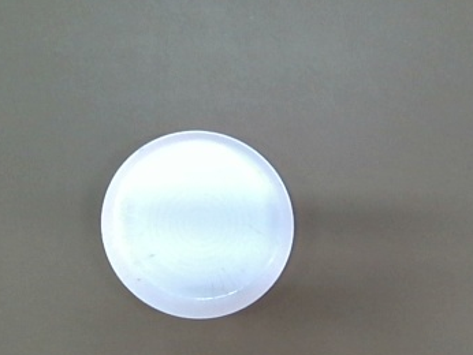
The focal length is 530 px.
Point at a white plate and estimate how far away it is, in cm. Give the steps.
Pixel: (197, 213)
Edges: (101, 224), (293, 224)
Size in pixels = 293 - 101 = 192 px
Real size ~ 18.4 cm
Distance = focal length * real size / size in pixels = 530 * 18.4 / 192 = 50.8 cm
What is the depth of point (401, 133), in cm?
51.6
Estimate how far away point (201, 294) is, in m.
0.536
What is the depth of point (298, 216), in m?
0.528
